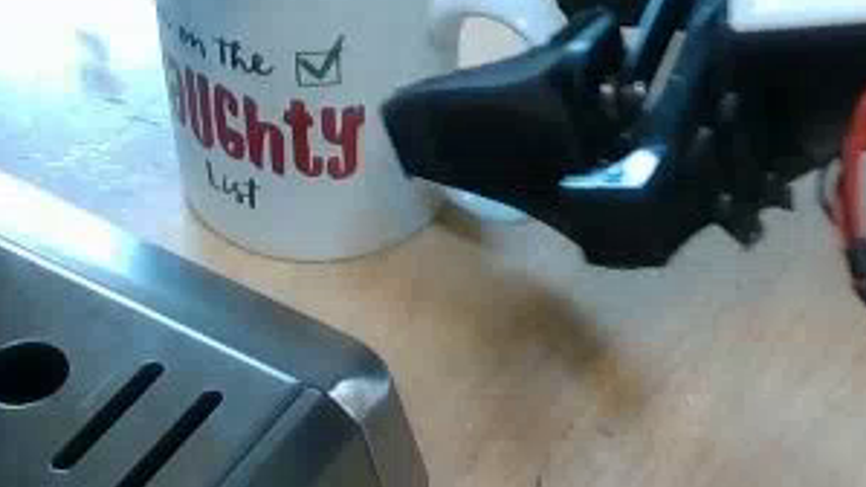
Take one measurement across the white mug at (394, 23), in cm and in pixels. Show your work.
True size: about 10.2 cm
Opposite edges: (162, 59), (552, 0)
Apparent size = sqrt((552 - 162)^2 + (59 - 0)^2) = 394 px
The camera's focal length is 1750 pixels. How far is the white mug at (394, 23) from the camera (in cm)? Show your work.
Depth = focal length * true size / apparent size = 1750 * 10.2 / 394 = 45.3 cm
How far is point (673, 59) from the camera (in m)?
0.380
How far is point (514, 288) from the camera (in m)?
0.487
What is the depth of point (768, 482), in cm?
44.3
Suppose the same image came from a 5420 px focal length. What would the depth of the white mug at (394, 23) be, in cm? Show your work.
Depth = focal length * true size / apparent size = 5420 * 10.2 / 394 = 140.3 cm
